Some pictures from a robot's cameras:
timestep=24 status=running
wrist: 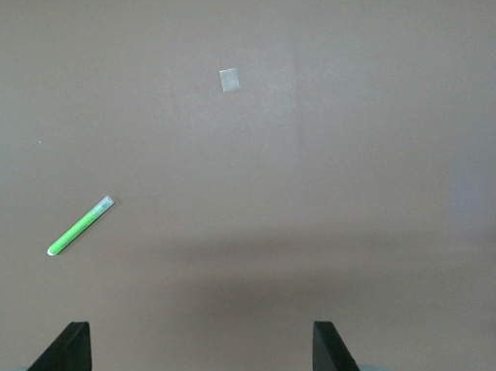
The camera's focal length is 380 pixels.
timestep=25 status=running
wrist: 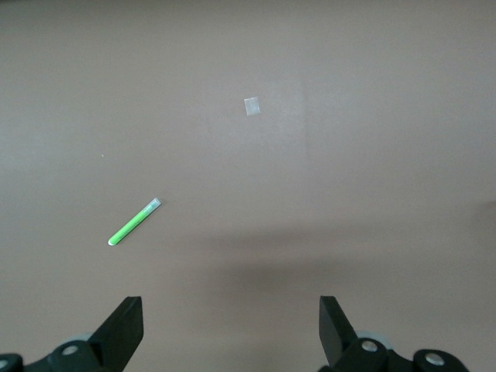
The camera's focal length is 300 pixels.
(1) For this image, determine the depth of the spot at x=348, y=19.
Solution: Approx. 51 centimetres
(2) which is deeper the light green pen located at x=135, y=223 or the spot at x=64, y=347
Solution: The light green pen located at x=135, y=223
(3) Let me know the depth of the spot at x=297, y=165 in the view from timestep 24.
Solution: Approx. 54 centimetres
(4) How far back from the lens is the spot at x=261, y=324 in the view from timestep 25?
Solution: Approx. 58 centimetres
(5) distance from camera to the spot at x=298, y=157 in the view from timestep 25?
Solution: Approx. 54 centimetres
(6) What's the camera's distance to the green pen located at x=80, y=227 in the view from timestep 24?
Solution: Approx. 56 centimetres
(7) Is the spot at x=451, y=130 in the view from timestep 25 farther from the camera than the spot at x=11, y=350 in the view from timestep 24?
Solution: Nope
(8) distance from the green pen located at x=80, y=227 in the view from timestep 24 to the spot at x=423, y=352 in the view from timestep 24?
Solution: Approx. 54 centimetres
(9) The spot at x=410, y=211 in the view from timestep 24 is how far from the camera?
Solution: Approx. 54 centimetres
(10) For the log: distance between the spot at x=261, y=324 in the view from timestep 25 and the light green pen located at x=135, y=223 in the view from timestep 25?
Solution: Approx. 31 centimetres
